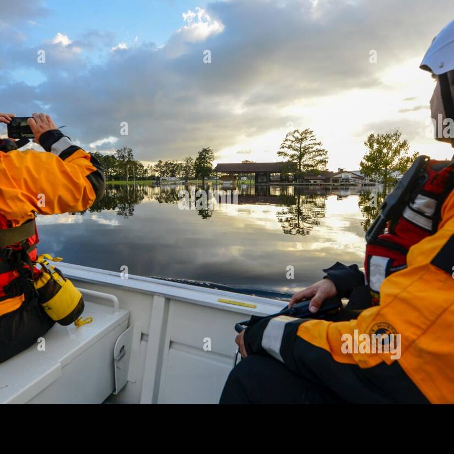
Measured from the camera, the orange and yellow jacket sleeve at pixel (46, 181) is 81.7 cm away.
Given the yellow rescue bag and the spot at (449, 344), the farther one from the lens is the yellow rescue bag.
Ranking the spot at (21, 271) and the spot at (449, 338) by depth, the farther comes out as the spot at (21, 271).
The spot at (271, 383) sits 67.7 cm from the camera.
